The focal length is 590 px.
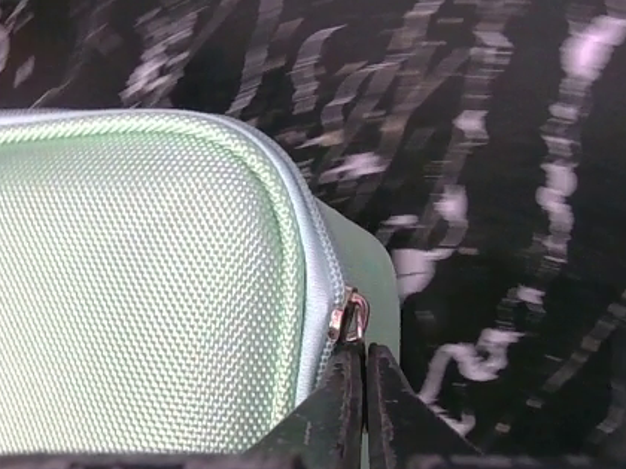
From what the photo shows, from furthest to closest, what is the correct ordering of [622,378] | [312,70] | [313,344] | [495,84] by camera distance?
[312,70] → [495,84] → [622,378] → [313,344]

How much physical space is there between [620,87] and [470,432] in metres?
0.141

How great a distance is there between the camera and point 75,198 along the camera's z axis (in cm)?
15.6

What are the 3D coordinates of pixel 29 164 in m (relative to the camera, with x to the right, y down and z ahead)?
(-0.074, -0.018, 0.163)

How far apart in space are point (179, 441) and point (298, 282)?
0.047m

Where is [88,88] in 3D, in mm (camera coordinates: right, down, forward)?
(-106, -69, 297)

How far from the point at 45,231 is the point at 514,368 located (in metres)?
0.156

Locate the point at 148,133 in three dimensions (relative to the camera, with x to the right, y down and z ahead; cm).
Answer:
(-4.1, -2.5, 15.3)

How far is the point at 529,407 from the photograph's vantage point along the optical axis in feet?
0.649

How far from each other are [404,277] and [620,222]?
82 mm

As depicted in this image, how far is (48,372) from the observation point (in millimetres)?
150

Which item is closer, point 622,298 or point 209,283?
point 209,283

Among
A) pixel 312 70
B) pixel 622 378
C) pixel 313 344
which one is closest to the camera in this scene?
pixel 313 344

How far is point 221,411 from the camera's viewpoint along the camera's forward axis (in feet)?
0.439

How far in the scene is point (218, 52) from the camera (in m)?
0.277

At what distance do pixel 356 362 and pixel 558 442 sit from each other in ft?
0.361

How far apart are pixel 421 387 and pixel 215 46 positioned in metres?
0.178

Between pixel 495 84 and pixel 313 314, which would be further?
pixel 495 84

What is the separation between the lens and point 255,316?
13.5cm

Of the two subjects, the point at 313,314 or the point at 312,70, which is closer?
the point at 313,314

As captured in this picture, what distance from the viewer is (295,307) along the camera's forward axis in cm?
13.2

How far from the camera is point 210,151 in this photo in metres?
0.145

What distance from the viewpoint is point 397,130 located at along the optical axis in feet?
0.785
